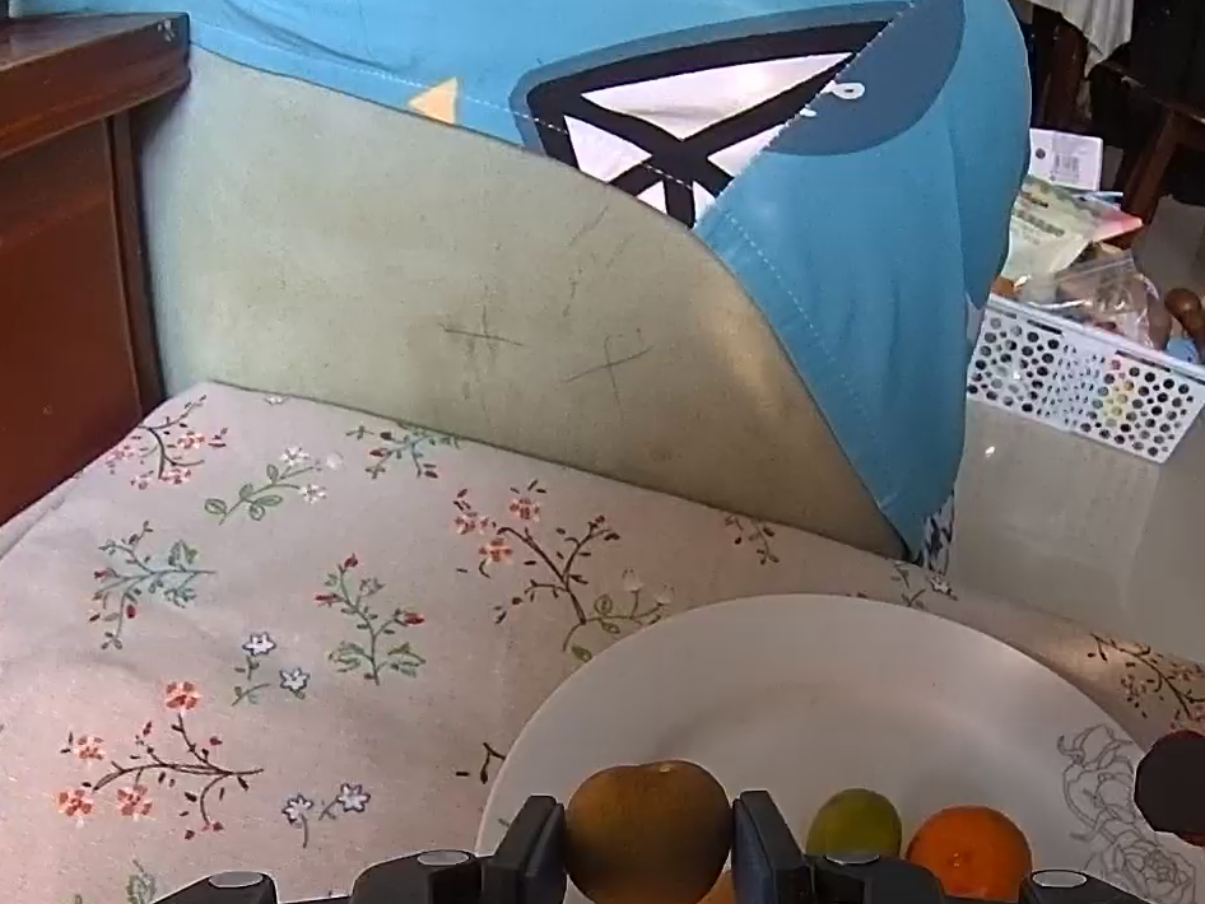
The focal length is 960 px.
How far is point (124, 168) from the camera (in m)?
0.296
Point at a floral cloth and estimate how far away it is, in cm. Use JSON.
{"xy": [172, 703], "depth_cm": 24.9}
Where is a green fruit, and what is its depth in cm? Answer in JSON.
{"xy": [854, 824], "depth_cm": 22.7}
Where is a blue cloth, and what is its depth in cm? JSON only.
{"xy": [554, 41], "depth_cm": 25.5}
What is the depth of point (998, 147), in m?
0.253
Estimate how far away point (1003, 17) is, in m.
0.236
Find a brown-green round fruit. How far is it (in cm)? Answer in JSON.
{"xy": [646, 839], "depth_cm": 14.5}
